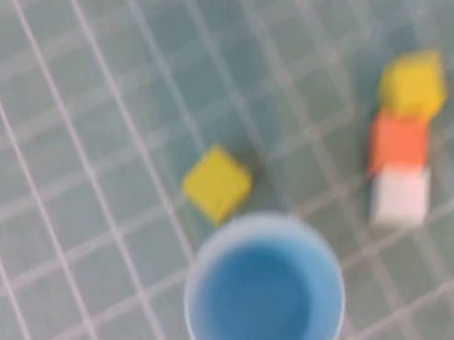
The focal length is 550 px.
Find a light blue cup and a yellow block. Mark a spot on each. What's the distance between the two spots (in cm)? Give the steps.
Light blue cup: pixel (264, 296), depth ~ 37.4 cm
Yellow block: pixel (217, 184), depth ~ 36.8 cm
Gap in the image plane ~ 8.2 cm
Depth gap = 37.4 - 36.8 = 0.6 cm
Distance = sqrt(gap in the image plane**2 + depth gap**2) = sqrt(8.2**2 + 0.6**2) = 8.2 cm
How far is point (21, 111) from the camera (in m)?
0.405
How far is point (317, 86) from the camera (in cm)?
42.8
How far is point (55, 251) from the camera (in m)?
0.384
